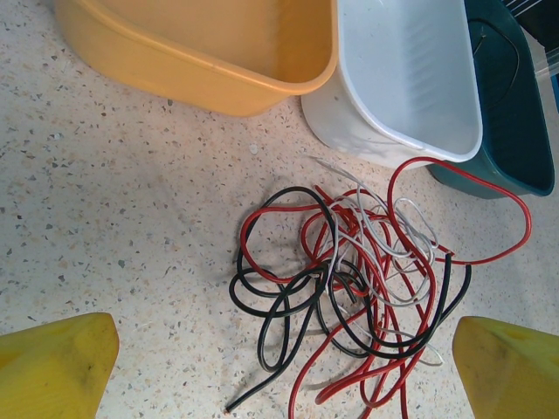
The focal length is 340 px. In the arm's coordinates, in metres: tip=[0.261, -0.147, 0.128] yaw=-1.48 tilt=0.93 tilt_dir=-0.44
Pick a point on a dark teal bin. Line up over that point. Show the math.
Dark teal bin: pixel (513, 161)
Going straight down, the gripper lands at: (164, 321)
Offset right in the picture ≈ 0.386 m
Offset up in the picture ≈ 0.182 m
Picture right, in the arm's axes = (cos(yaw), sin(yaw)) = (cos(-1.48), sin(-1.48)) = (0.091, -0.996)
Picture up, in the arm's axes = (-sin(yaw), cos(yaw)) = (0.996, 0.091)
Move = offset right × picture right + offset up × picture up = 0.386 × (0.091, -0.996) + 0.182 × (0.996, 0.091) = (0.216, -0.368) m
New position = tip + move = (0.261, -0.147) + (0.216, -0.368) = (0.477, -0.515) m
Length of the move = √(0.216² + (-0.368)²) = 0.427 m
Lined up already (within 0.02 m)? 0.427 ≥ 0.02, so no
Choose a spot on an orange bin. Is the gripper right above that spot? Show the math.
Orange bin: pixel (166, 41)
Going straight down, the gripper lands at: (164, 321)
Offset right in the picture ≈ -0.030 m
Offset up in the picture ≈ 0.121 m
Picture right, in the arm's axes = (cos(yaw), sin(yaw)) = (cos(-1.48), sin(-1.48)) = (0.091, -0.996)
Picture up, in the arm's axes = (-sin(yaw), cos(yaw)) = (0.996, 0.091)
Move = offset right × picture right + offset up × picture up = -0.030 × (0.091, -0.996) + 0.121 × (0.996, 0.091) = (0.118, 0.041) m
New position = tip + move = (0.261, -0.147) + (0.118, 0.041) = (0.379, -0.106) m
Length of the move = √(0.118² + 0.041²) = 0.125 m
Lined up (within 0.02 m)? 0.125 ≥ 0.02, so no
